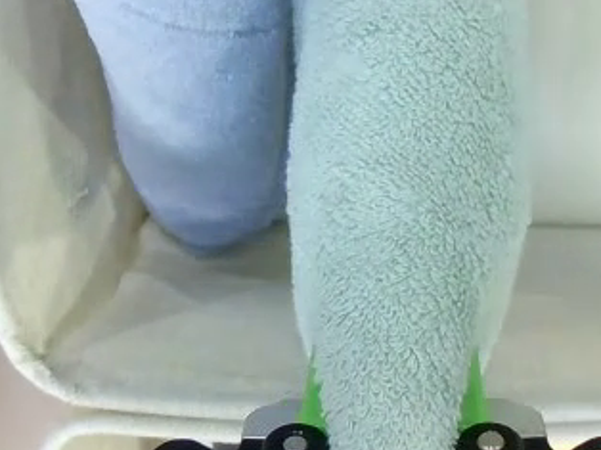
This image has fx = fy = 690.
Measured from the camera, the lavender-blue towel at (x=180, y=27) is 18.1 centimetres away.
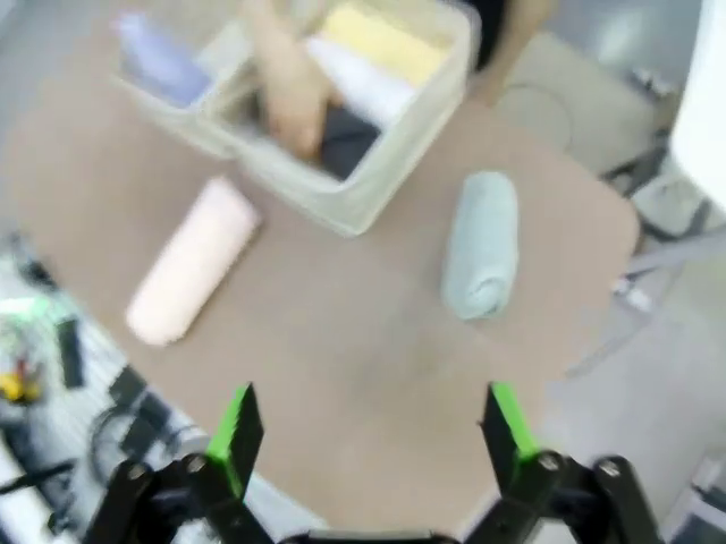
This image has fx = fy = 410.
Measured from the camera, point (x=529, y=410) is 48.1 centimetres away.
